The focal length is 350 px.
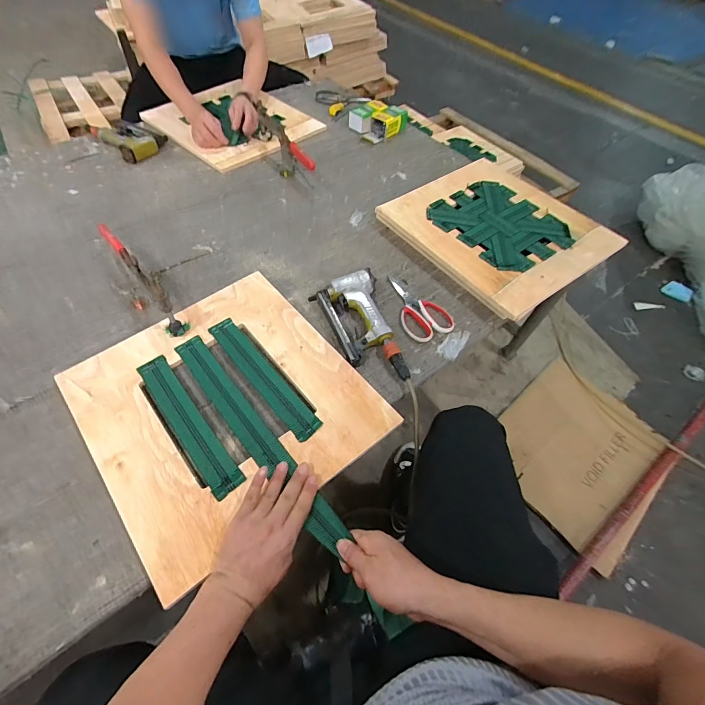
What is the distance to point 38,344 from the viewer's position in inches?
25.62

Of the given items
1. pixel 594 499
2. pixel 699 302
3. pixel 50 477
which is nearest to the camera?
pixel 50 477

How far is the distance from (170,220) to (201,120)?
35.7 centimetres

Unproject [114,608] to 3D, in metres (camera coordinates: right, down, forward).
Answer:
(-0.297, 0.320, 0.442)

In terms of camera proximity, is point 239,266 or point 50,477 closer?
point 50,477

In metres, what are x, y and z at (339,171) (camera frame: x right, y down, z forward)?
(-0.038, -0.528, 1.032)

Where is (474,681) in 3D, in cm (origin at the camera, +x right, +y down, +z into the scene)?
(11.4, 30.6, 32.9)

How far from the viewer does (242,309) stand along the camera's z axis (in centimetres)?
69.5

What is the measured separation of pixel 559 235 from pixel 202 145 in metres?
0.970

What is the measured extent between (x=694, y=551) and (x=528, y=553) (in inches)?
34.75

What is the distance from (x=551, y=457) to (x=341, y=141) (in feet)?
3.867

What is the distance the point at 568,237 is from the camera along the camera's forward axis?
0.815 meters

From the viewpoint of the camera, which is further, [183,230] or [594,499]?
[594,499]

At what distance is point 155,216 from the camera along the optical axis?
86.7cm

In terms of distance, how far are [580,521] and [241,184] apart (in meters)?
1.338

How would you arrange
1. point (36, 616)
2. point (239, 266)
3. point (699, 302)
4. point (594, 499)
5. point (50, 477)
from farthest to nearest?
point (699, 302), point (594, 499), point (239, 266), point (50, 477), point (36, 616)

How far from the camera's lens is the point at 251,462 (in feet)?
1.756

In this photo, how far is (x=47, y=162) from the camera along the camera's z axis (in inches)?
37.88

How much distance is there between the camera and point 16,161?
953 mm

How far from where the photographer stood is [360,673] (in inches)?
16.98

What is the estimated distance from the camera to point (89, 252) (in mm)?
772

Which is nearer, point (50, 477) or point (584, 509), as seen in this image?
point (50, 477)

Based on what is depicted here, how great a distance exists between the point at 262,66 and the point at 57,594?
1.433 meters
